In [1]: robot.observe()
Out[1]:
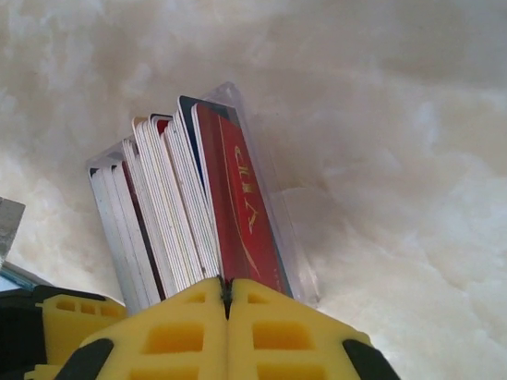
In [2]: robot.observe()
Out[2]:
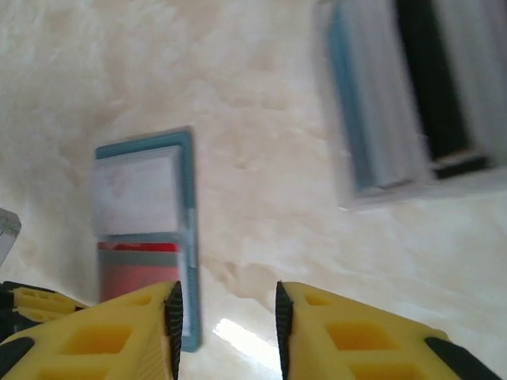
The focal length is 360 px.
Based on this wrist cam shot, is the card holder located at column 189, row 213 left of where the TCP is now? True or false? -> True.
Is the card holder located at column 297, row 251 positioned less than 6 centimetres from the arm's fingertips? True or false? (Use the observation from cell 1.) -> False.
